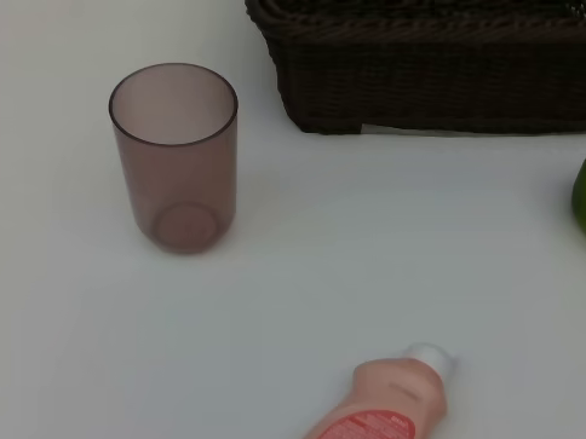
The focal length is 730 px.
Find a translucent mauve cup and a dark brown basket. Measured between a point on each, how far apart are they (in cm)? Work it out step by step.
Translucent mauve cup: pixel (173, 111), depth ≈ 43.8 cm
Dark brown basket: pixel (437, 65), depth ≈ 47.1 cm
Offset in the image plane ≈ 16.8 cm
Depth offset = 47.1 - 43.8 = 3.3 cm
Straight-line distance = √(offset in the image plane² + depth offset²) = √(16.8² + 3.3²) = 17.1 cm
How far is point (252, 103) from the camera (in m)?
0.547
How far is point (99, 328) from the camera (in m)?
0.431
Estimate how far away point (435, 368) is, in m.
0.396
